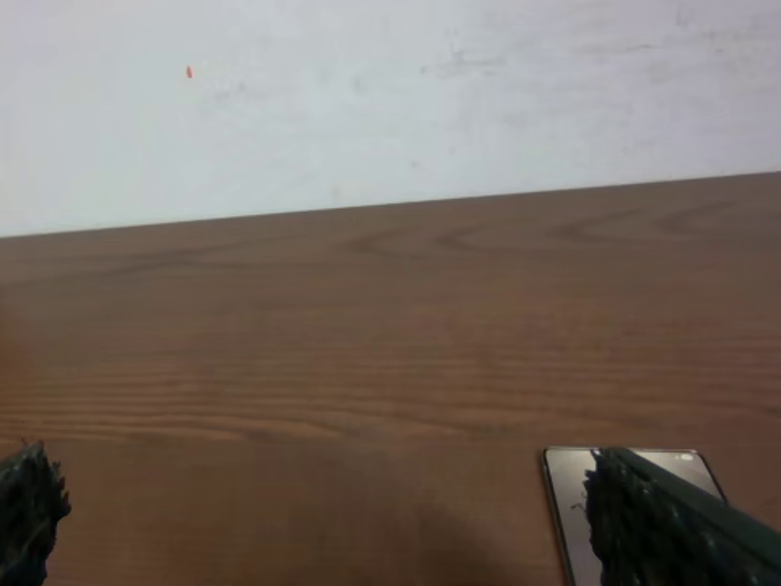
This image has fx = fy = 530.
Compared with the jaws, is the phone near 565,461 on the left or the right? Right
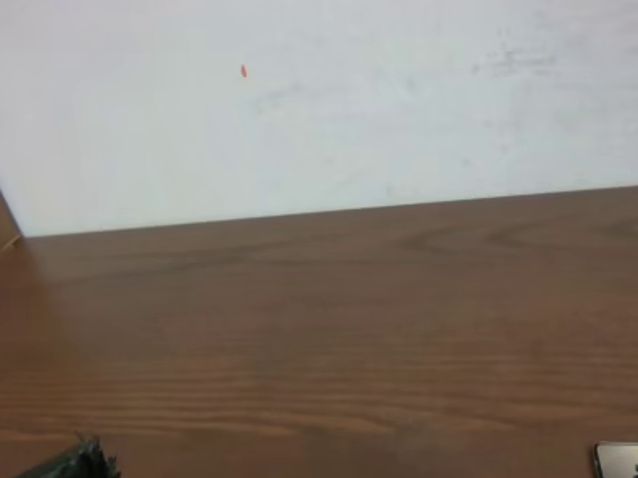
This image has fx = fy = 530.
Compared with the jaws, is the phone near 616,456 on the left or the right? Right
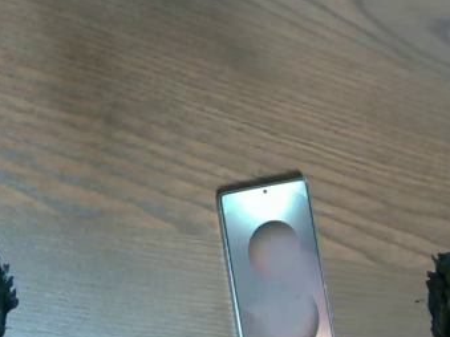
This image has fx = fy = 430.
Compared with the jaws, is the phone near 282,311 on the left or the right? Right
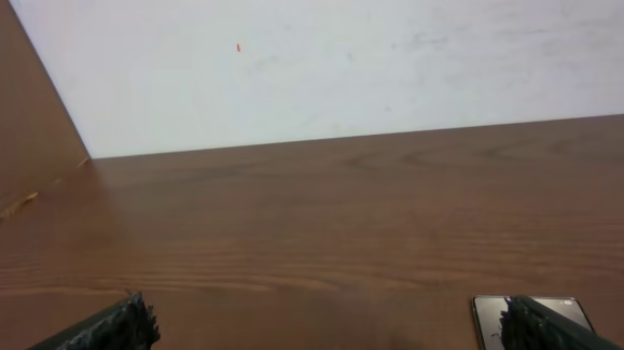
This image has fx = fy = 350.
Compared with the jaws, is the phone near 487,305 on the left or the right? Right
